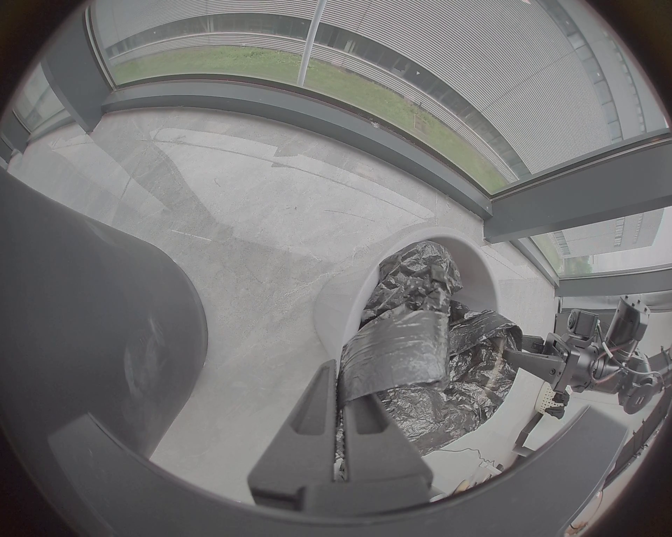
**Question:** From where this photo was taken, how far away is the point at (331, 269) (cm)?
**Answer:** 36.3 cm

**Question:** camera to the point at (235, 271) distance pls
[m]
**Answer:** 0.307 m

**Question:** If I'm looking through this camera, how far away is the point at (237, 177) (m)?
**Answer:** 0.314 m

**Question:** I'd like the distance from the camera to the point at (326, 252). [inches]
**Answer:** 14.3 in

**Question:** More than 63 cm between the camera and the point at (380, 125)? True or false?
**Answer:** False

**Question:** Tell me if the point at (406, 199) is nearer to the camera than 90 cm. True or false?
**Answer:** True

